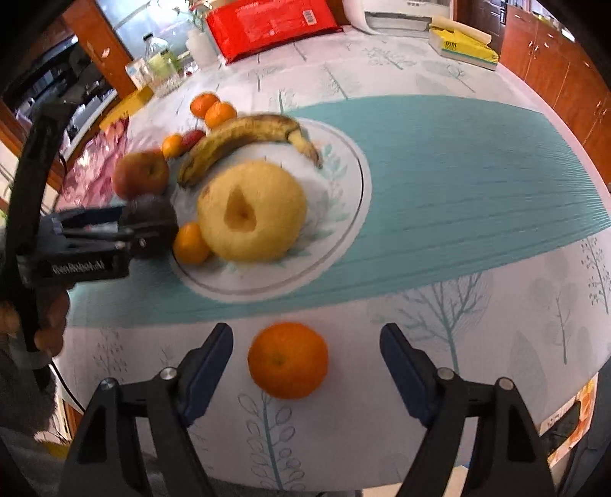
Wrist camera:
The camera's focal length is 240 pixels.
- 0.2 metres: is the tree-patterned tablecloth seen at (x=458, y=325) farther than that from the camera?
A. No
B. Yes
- A
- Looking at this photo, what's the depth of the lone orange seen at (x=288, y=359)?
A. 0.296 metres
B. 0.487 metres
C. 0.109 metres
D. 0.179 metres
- C
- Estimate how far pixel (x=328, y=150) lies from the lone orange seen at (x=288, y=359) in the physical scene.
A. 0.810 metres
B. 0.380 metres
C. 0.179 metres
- C
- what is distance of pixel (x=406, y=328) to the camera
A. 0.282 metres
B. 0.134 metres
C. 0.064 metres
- B
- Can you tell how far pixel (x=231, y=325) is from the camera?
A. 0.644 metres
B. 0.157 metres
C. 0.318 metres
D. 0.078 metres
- B
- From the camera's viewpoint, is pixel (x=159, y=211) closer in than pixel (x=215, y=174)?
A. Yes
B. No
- A
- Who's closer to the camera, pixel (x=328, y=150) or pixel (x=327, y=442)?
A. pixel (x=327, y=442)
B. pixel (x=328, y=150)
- A
